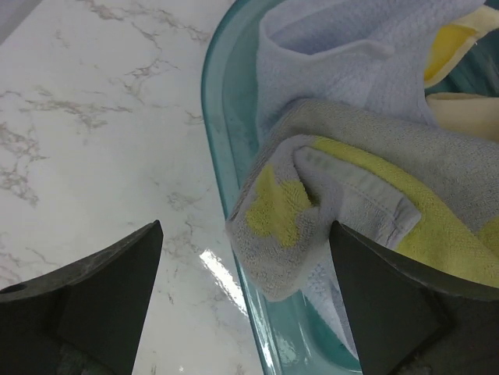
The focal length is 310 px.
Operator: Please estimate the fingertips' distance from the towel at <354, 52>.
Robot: 127 millimeters
